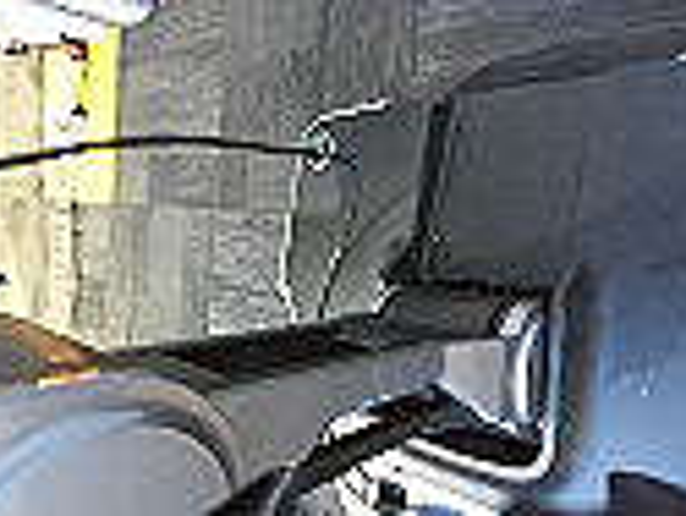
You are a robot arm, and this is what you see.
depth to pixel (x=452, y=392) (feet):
1.2
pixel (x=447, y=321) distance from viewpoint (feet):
1.5
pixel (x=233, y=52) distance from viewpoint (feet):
4.2
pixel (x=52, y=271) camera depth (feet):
6.7
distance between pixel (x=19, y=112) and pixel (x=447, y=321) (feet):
8.2
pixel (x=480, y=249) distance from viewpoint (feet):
1.9
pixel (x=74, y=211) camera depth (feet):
6.3
